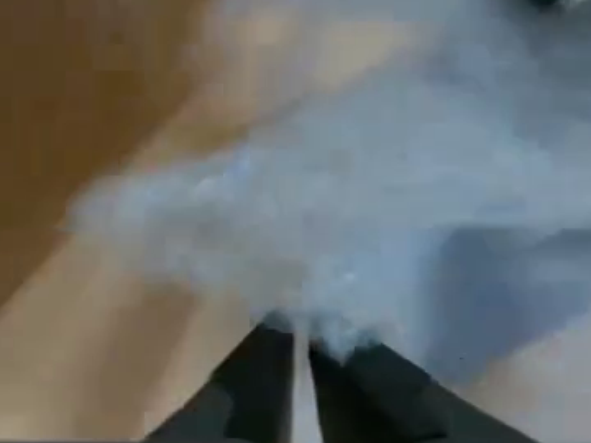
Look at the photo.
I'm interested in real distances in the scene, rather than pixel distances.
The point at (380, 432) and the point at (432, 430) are 7 millimeters apart.
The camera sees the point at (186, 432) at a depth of 58 millimeters.
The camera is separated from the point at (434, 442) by 58 millimeters.
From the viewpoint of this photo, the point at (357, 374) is 76 millimeters away.
